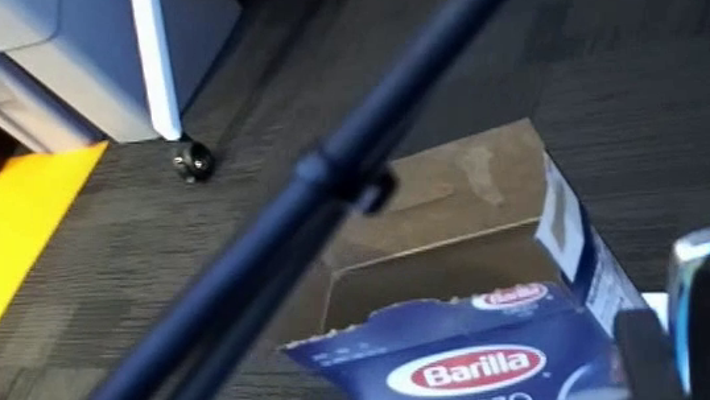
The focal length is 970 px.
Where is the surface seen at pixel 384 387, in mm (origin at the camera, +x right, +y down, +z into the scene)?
(11, 68, 350)

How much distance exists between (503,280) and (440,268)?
0.098ft

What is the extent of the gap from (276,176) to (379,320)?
154.0 centimetres

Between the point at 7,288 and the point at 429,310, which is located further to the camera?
the point at 7,288

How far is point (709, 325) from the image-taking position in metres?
0.138

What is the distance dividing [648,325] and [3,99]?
86.74 inches

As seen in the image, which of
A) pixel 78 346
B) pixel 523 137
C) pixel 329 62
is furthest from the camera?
pixel 329 62

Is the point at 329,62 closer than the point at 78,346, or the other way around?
the point at 78,346

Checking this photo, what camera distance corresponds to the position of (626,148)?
4.511 feet

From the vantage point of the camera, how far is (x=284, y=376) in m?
1.472

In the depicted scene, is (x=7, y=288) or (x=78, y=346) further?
(x=7, y=288)

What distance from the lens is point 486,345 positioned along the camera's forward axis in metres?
0.319

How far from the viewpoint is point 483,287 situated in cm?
32.3

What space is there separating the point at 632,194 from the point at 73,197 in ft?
4.390

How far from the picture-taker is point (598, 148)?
1410 mm

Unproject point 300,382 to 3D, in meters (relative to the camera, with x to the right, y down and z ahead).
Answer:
(-0.078, 0.269, 1.445)

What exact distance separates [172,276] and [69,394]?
26.2 cm

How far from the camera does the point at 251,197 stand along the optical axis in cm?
184.3

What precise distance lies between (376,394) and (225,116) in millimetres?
1779

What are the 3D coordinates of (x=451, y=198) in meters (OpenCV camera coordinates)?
(0.033, 0.000, 0.325)

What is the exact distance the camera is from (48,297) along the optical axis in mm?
2011

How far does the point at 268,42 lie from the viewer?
2.200 meters

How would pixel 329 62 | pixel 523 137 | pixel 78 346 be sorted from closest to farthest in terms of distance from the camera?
1. pixel 523 137
2. pixel 78 346
3. pixel 329 62
